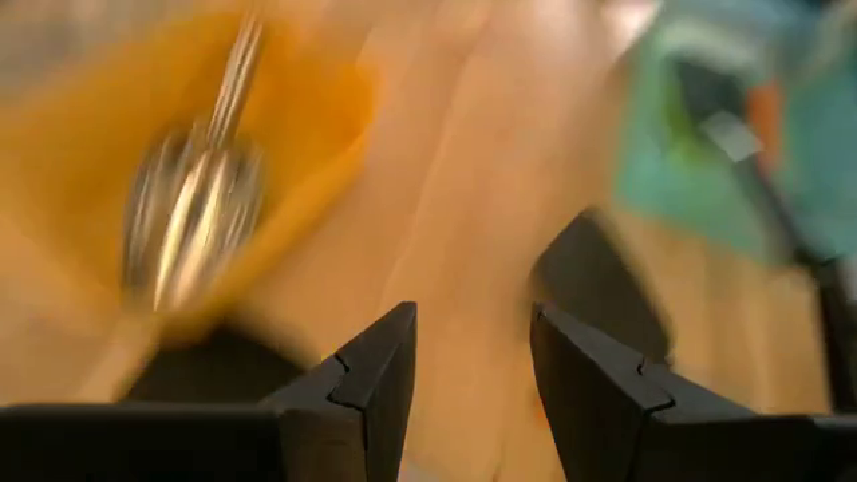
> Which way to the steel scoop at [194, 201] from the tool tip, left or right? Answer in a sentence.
Pretty sure it's left.
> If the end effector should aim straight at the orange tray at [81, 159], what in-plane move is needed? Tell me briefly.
Just 228 millimeters left and 15 millimeters up.
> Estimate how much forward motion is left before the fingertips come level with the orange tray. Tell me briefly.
169 millimeters or so.
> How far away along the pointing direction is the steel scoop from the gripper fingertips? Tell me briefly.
About 161 millimeters.
